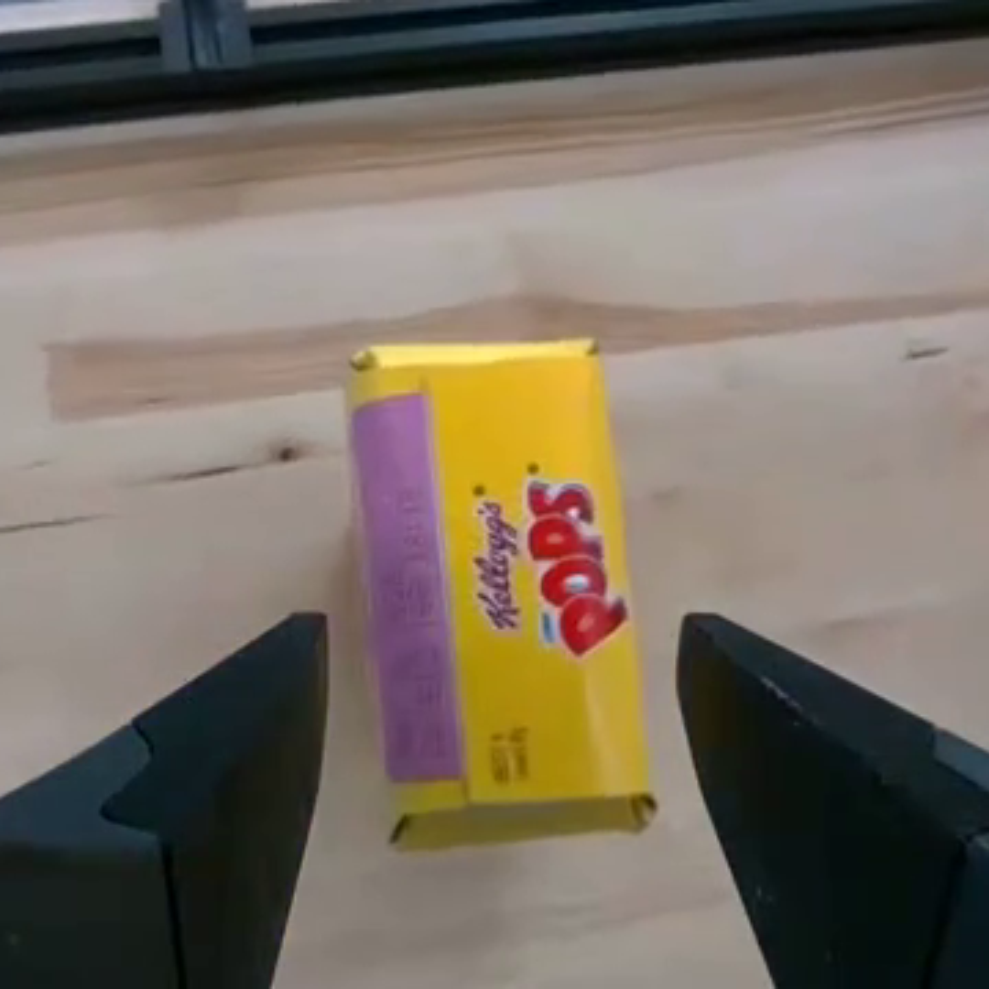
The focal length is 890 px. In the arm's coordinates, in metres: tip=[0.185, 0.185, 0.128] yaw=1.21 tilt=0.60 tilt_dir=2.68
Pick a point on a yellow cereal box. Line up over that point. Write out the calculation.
Yellow cereal box: pixel (495, 594)
Where the gripper would land: (496, 668)
Error right in the picture ≈ -0.001 m
Error up in the picture ≈ 0.010 m
Picture right, in the arm's axes = (cos(yaw), sin(yaw)) = (cos(1.21), sin(1.21)) = (0.353, 0.936)
Picture up, in the arm's axes = (-sin(yaw), cos(yaw)) = (-0.936, 0.353)
Move = error right × picture right + error up × picture up = -0.001 × (0.353, 0.936) + 0.010 × (-0.936, 0.353) = (-0.010, 0.003) m
Goal = tip + move = (0.185, 0.185) + (-0.010, 0.003) = (0.175, 0.188) m
Length of the move = √((-0.010)² + 0.003²) = 0.010 m
Lined up to begin with (within 0.02 m)? 0.010 < 0.02, so yes
